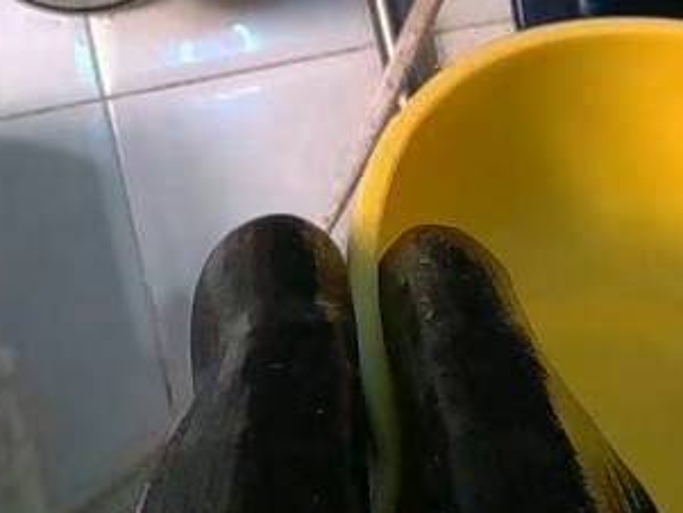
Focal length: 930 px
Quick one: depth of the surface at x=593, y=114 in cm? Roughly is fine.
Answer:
16
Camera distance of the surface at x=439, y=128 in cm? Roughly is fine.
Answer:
14
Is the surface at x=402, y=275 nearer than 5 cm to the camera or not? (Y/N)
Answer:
N
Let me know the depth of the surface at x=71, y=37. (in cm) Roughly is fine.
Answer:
50
